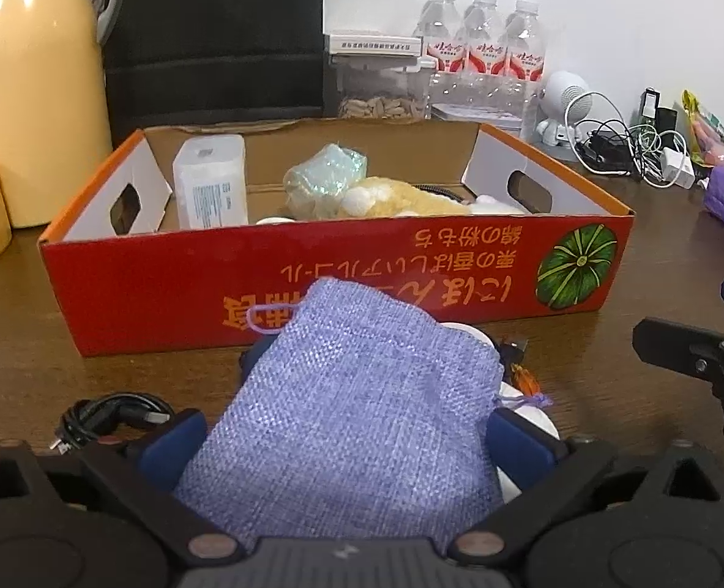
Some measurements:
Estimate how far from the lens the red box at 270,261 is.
20.7 centimetres
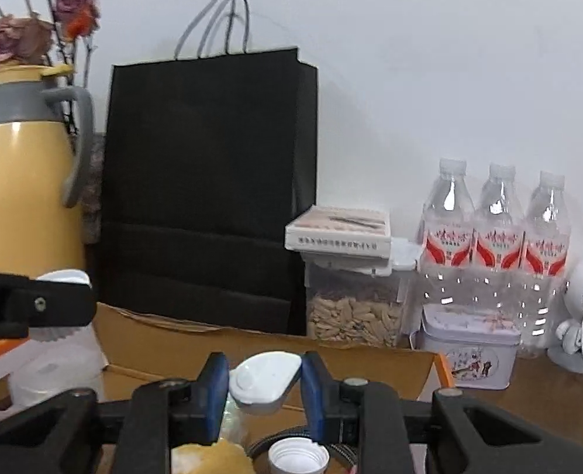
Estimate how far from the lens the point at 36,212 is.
38.9 centimetres
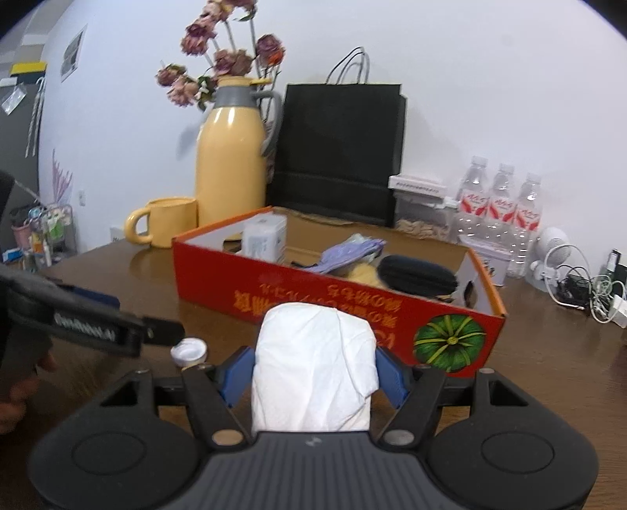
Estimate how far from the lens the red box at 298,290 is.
24.8 centimetres
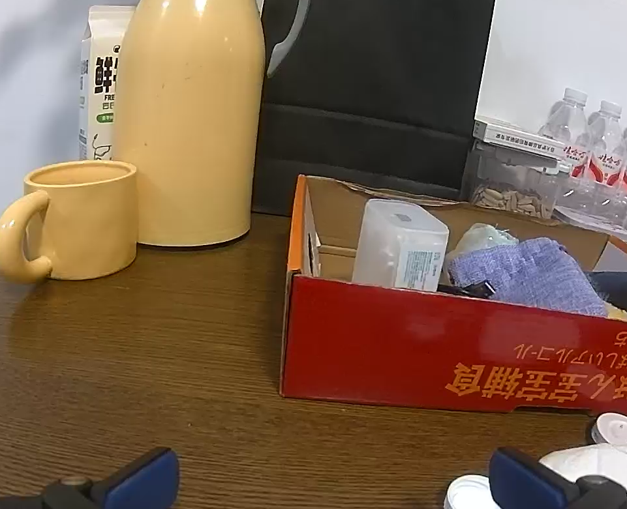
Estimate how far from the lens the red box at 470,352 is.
23.6 centimetres
